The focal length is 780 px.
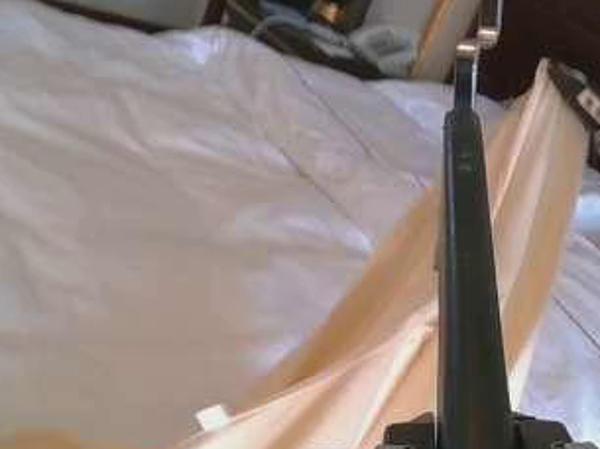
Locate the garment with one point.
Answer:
[512, 201]

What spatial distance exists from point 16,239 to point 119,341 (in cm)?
18.5

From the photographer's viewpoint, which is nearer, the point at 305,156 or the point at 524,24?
the point at 305,156

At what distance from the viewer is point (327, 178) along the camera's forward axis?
1408 millimetres

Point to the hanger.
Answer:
(471, 312)

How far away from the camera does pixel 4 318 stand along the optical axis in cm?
80.0

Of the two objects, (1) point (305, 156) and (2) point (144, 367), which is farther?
(1) point (305, 156)

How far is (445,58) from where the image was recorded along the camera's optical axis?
2.648 metres

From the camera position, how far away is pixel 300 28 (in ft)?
8.464

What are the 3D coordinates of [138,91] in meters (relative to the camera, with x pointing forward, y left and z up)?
(1.499, 0.288, 0.242)

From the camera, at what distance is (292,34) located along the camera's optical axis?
2502 millimetres

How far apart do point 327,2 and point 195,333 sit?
2.140 metres

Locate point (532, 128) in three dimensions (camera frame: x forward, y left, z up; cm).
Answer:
(49.1, -15.1, 6.3)

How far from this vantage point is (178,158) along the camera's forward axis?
128.8cm

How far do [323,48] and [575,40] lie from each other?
0.773 metres

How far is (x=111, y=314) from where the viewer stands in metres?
0.870

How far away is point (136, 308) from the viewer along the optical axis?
895 millimetres

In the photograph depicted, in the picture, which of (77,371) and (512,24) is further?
(512,24)

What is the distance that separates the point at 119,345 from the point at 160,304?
3.72 inches
